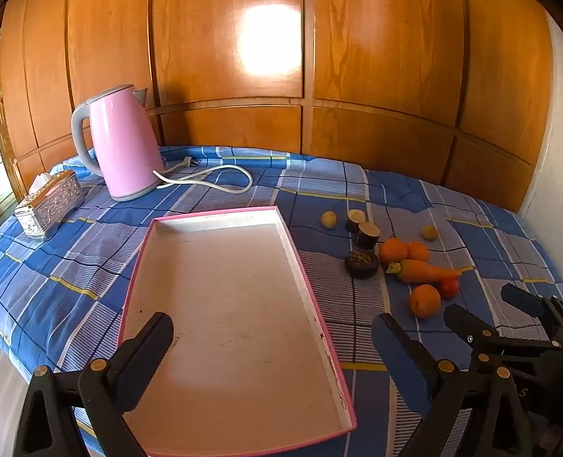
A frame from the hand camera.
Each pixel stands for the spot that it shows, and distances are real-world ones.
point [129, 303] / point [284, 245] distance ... 7.9 inches.
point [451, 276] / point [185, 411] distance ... 13.8 inches.
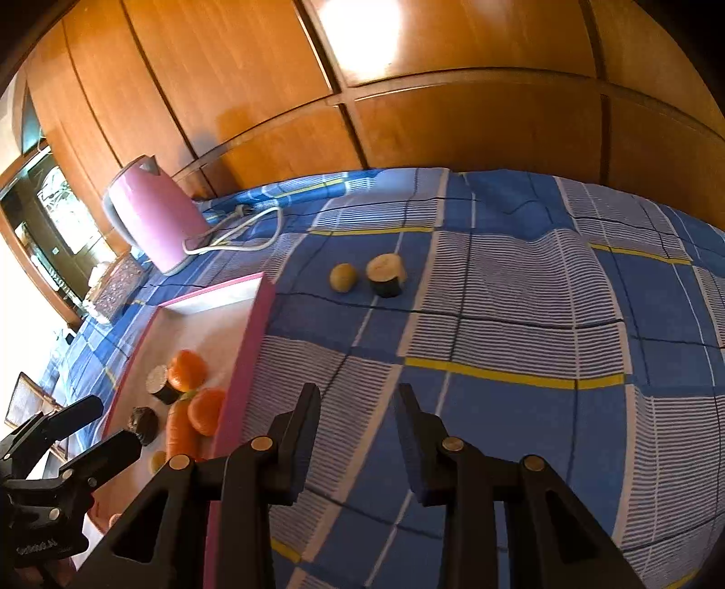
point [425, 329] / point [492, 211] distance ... 6.6 inches.
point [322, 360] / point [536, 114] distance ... 16.1 inches.
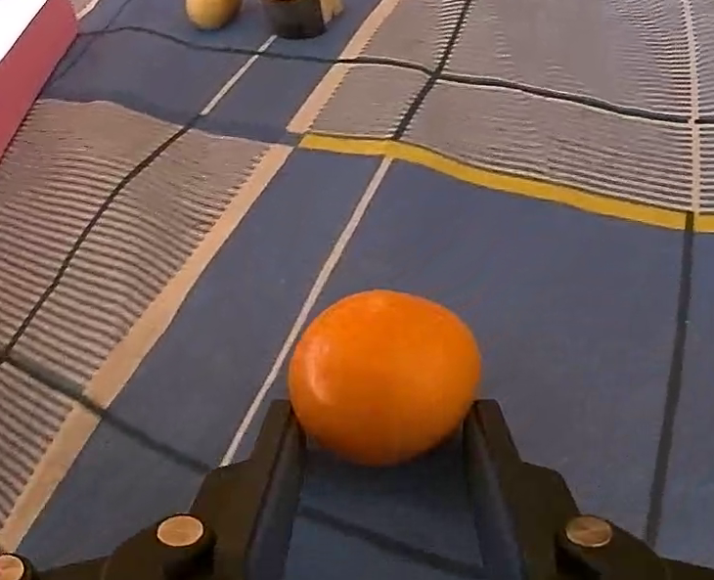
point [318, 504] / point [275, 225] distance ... 3.3 inches.
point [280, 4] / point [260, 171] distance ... 3.4 inches.
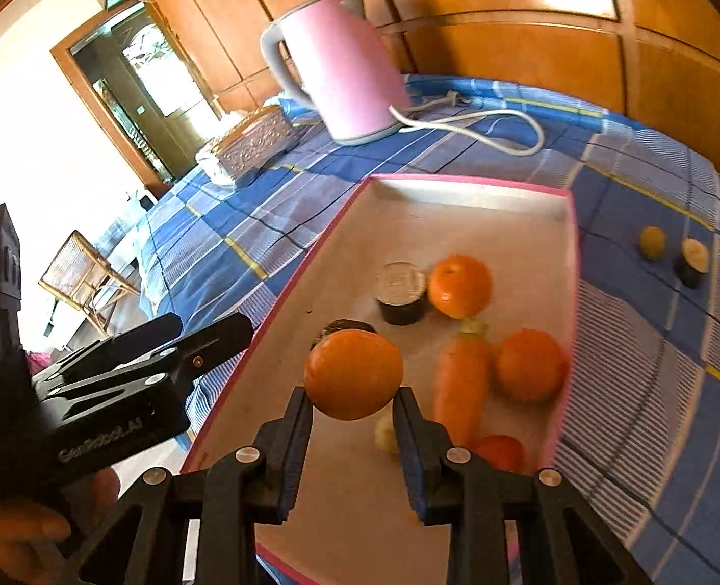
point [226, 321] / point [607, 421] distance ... 8.2 inches.
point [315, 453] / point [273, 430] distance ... 3.9 inches.
